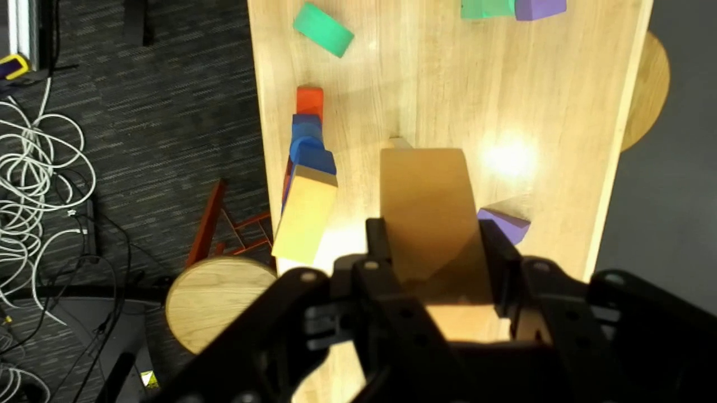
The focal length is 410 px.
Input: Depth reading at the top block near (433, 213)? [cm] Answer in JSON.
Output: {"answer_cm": 16.1}
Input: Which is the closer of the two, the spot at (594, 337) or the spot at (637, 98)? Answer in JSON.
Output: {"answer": "spot at (594, 337)"}
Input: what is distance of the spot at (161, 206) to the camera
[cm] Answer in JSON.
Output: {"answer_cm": 159.9}
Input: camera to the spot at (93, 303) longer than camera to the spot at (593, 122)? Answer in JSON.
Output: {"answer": true}
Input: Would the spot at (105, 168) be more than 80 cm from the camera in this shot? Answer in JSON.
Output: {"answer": true}
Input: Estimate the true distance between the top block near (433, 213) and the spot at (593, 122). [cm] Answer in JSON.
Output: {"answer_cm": 65.2}
